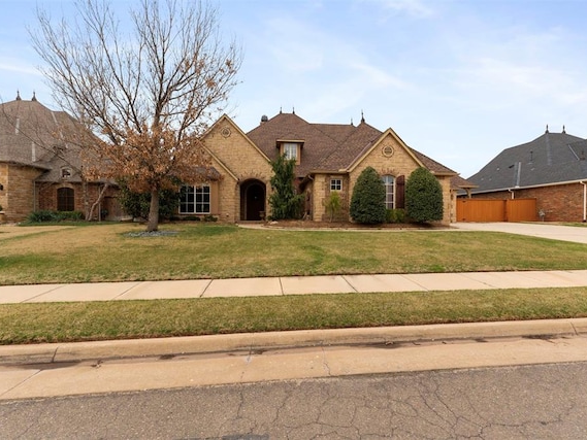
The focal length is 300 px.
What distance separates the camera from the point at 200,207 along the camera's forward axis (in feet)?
69.2

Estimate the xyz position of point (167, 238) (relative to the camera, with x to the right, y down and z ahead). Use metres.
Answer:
(-4.95, 0.73, 12.20)

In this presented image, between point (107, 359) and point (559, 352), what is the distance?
5701 mm

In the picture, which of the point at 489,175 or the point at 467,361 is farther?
the point at 489,175

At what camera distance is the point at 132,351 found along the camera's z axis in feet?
12.7

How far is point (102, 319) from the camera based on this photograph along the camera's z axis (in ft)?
14.8

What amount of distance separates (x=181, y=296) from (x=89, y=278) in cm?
293

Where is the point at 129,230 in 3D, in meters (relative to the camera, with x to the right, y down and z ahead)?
(-7.76, 0.49, 14.73)

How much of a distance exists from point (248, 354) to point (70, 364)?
2.09 meters

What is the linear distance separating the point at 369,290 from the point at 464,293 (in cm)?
176

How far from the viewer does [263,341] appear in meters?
4.03

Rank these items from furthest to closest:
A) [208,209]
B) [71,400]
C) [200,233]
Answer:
[208,209], [200,233], [71,400]

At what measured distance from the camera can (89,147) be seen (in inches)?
554

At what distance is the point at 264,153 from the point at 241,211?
4906 mm

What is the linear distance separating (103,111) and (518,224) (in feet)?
92.9

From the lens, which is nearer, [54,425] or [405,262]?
[54,425]

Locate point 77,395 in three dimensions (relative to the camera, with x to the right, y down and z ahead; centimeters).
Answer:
(-213, 174, 310)

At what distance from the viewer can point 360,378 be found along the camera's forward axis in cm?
327

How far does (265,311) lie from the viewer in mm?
4773

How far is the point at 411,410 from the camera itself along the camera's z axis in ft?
9.01

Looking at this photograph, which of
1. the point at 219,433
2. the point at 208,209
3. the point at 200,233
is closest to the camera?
the point at 219,433

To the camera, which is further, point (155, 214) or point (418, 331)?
point (155, 214)

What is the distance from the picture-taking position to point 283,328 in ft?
14.0
